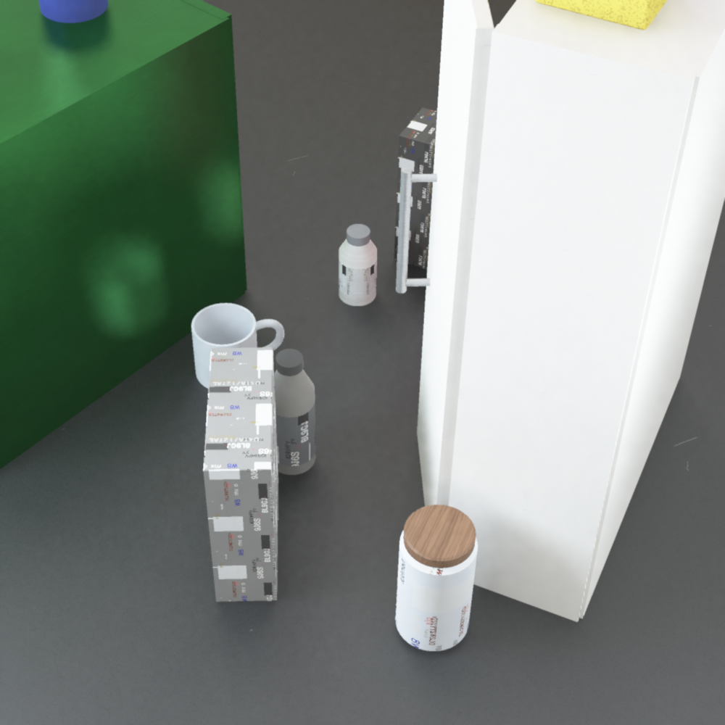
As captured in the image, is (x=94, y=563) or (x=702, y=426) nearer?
(x=94, y=563)

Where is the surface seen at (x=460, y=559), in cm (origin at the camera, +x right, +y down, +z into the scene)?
(9.4, 18.9, 130.3)

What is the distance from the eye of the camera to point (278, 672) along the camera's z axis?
1380 mm

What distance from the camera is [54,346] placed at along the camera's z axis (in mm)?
1547

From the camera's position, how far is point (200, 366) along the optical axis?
1656mm

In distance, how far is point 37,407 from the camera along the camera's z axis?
157.3 centimetres

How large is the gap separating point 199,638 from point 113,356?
1.303ft

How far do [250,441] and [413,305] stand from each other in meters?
0.52

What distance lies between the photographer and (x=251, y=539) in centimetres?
137.1

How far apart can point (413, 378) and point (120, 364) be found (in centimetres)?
36.1

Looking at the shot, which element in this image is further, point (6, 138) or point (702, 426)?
point (702, 426)

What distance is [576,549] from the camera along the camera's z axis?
4.452 feet

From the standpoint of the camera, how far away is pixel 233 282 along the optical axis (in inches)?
69.61

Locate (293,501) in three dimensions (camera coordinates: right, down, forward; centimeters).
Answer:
(-7.9, 15.8, 154.4)

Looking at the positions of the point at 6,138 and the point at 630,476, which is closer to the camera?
the point at 6,138

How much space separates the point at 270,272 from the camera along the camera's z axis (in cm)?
183.4

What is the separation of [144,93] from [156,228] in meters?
0.18
